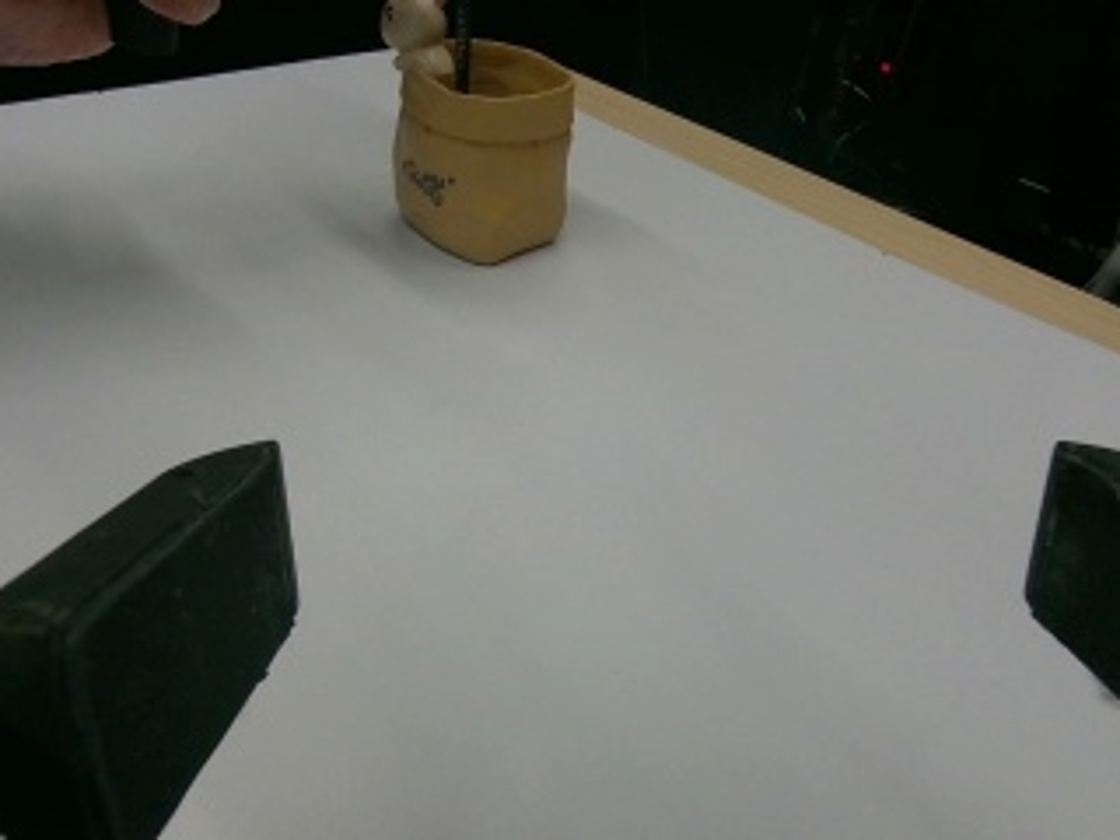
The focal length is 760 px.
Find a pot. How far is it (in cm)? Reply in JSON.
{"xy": [484, 148], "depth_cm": 31.2}
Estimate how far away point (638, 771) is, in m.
0.180
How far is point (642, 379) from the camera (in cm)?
29.5
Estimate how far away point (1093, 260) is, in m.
1.717
